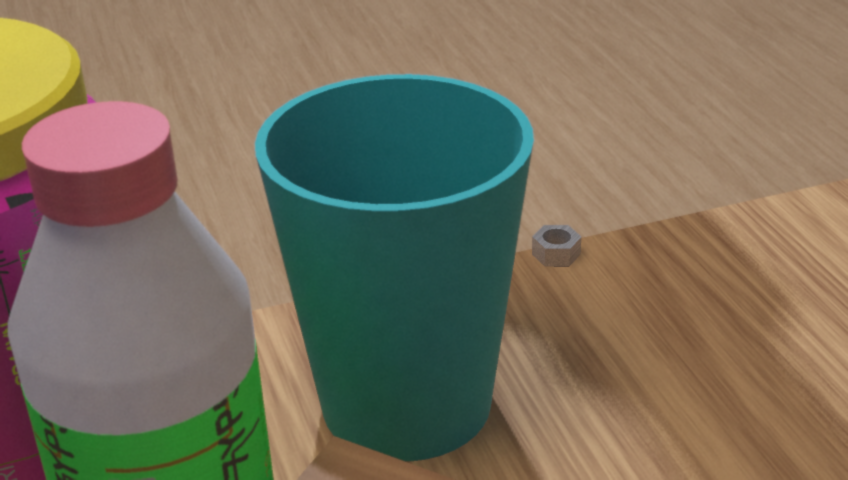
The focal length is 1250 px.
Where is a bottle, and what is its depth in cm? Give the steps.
Position in the image: (131, 313)
Opposite edges: (11, 313), (246, 283)
Size in the image = sqrt((246 - 11)**2 + (313 - 283)**2) = 237 px
Real size ~ 5.1 cm
Distance from the camera = focal length * real size / size in the image = 1250 * 5.1 / 237 = 26.9 cm
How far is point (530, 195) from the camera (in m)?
1.782
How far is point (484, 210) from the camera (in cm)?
33.0
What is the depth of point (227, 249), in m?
1.688
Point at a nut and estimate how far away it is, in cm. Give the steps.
Position in the image: (556, 245)
Opposite edges: (532, 246), (580, 246)
Size in the image = 580 - 532 = 48 px
Real size ~ 1.8 cm
Distance from the camera = focal length * real size / size in the image = 1250 * 1.8 / 48 = 46.9 cm
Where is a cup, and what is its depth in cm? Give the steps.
Position in the image: (399, 267)
Opposite edges: (279, 245), (510, 283)
Size in the image = sqrt((510 - 279)**2 + (283 - 245)**2) = 234 px
Real size ~ 6.7 cm
Distance from the camera = focal length * real size / size in the image = 1250 * 6.7 / 234 = 35.8 cm
